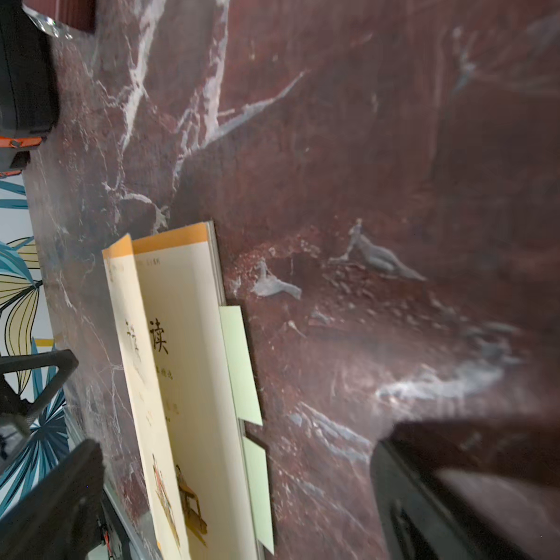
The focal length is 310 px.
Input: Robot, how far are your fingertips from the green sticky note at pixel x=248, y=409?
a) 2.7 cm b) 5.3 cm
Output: b
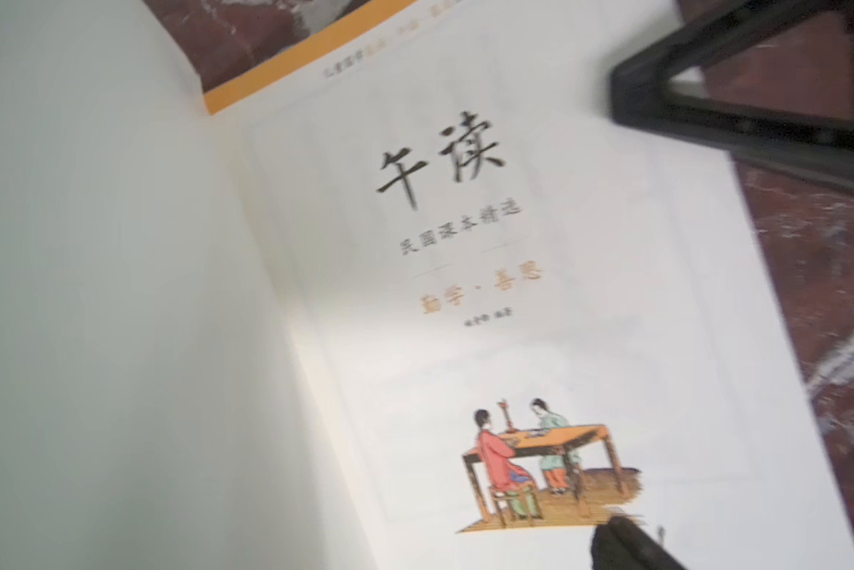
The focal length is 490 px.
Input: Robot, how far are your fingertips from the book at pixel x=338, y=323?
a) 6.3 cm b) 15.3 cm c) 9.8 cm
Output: c
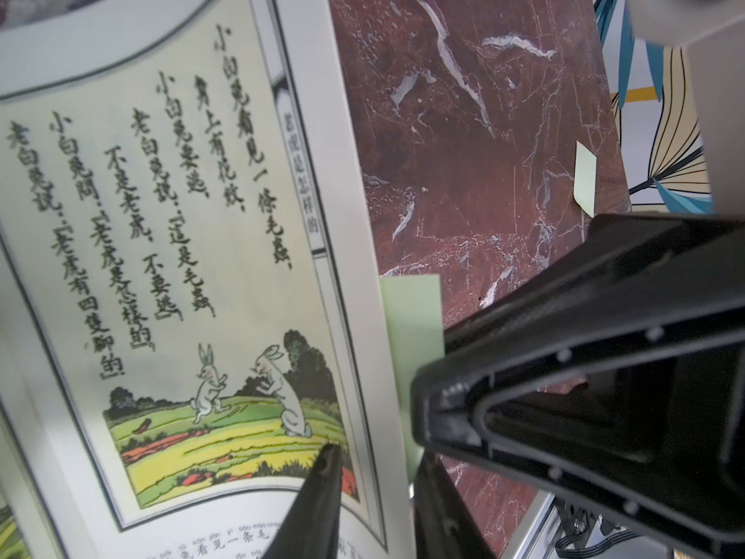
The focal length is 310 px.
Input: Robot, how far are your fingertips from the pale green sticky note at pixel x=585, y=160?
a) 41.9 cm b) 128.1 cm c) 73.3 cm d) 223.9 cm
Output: a
